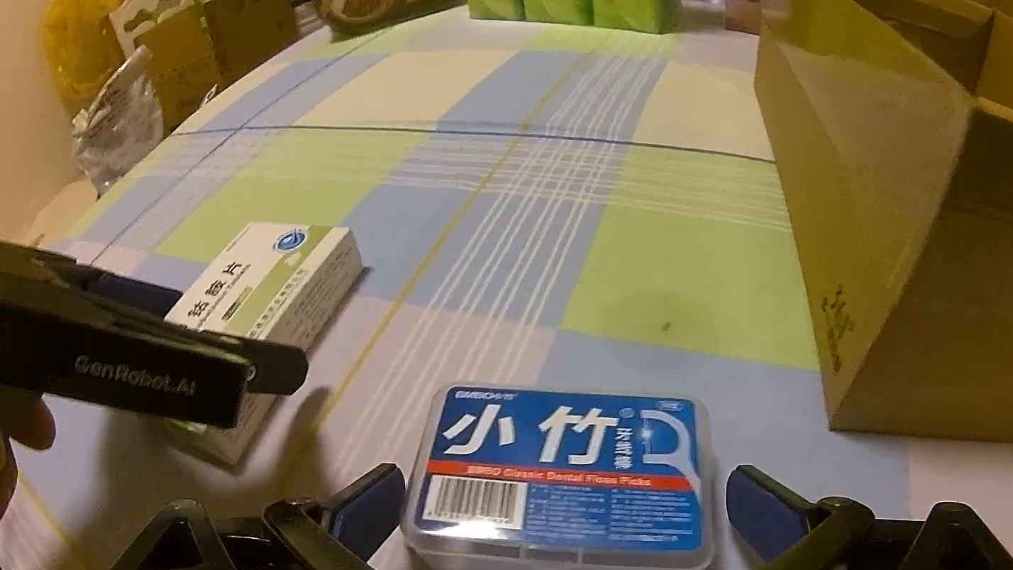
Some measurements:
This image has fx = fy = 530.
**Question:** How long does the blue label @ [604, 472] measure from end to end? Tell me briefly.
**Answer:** The estimated length of the blue label @ [604, 472] is 0.066 m.

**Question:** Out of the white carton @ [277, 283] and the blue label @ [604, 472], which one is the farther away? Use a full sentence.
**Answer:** Given the white carton @ [277, 283] and the blue label @ [604, 472], the farther one from the lens is the white carton.

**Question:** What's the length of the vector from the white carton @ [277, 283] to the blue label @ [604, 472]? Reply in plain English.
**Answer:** Straight-line distance, the white carton @ [277, 283] to the blue label @ [604, 472]: 0.169 m.

